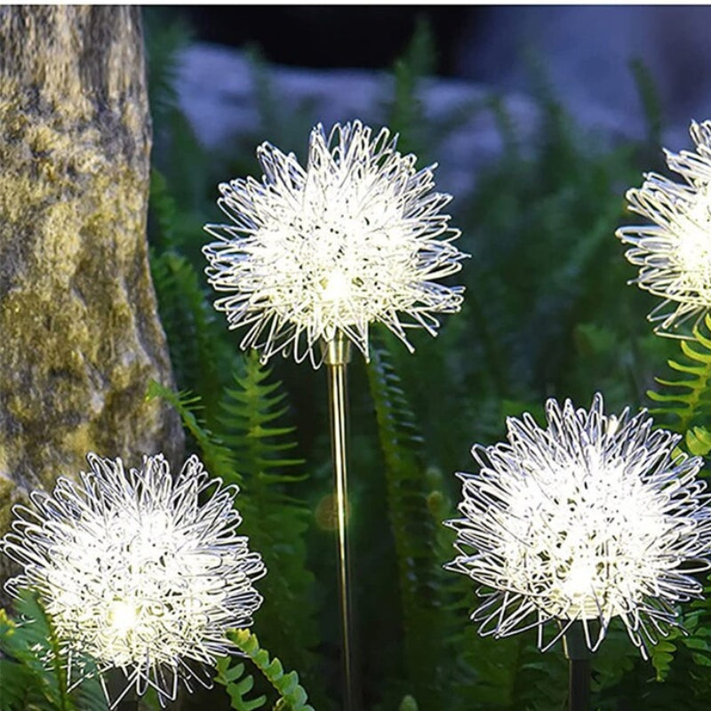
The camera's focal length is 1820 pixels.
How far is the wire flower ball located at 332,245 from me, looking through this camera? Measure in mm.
810 mm

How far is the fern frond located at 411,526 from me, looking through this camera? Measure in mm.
1001 mm

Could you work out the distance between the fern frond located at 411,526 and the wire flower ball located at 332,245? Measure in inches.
9.5 in

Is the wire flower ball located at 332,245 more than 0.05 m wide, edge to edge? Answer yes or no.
yes

